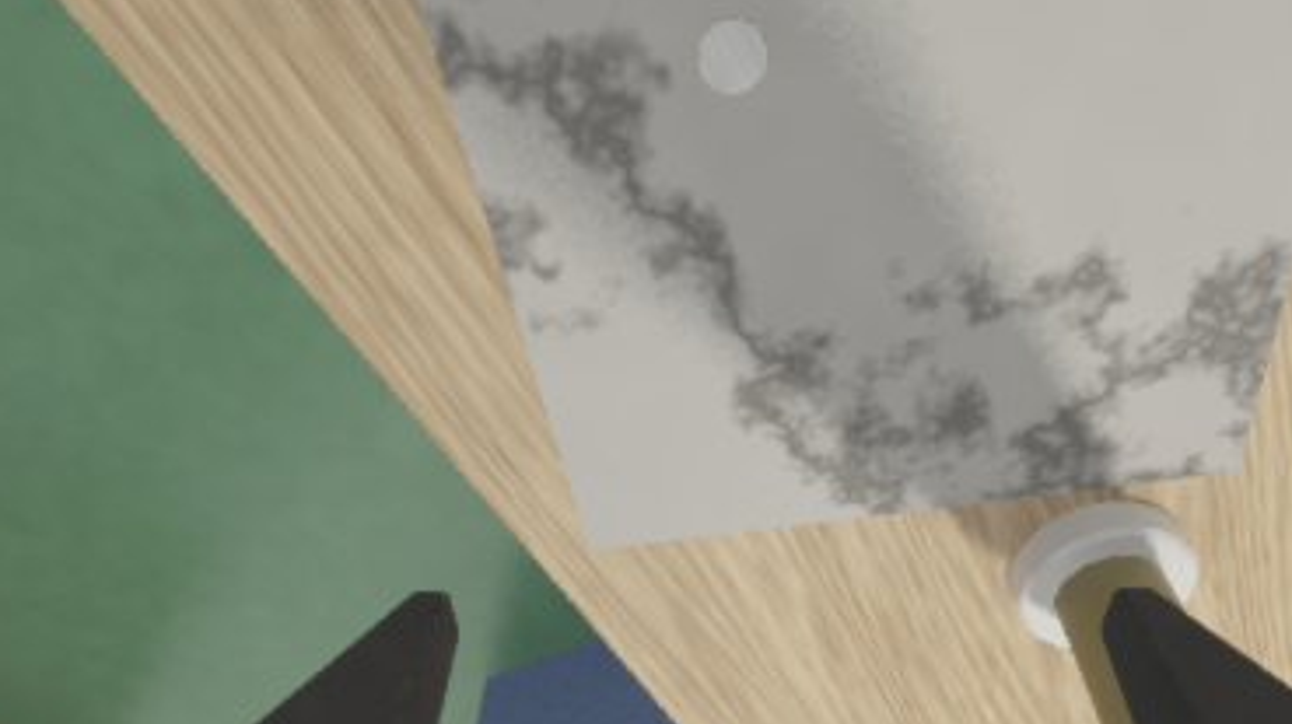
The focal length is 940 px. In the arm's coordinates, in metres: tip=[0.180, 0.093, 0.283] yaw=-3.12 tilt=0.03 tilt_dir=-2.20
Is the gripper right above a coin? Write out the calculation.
Coin: at (733, 57)
Where the gripper would land: (723, 84)
Offset right in the image ≈ 0.003 m
Offset up in the image ≈ 0.009 m
Image right, in the arm's axes = (cos(yaw), sin(yaw)) = (cos(-3.12), sin(-3.12)) = (-1.000, -0.022)
Image up, in the arm's axes = (-sin(yaw), cos(yaw)) = (0.022, -1.000)
Move = offset right · image right + offset up · image up = 0.003 · (-1.000, -0.022) + 0.009 · (0.022, -1.000) = (-0.003, -0.009) m
Target = tip + move = (0.180, 0.093) + (-0.003, -0.009) = (0.177, 0.084) m
Length of the move = √((-0.003)² + (-0.009)²) = 0.009 m
Lined up (within 0.02 m)? 0.009 < 0.02, so yes
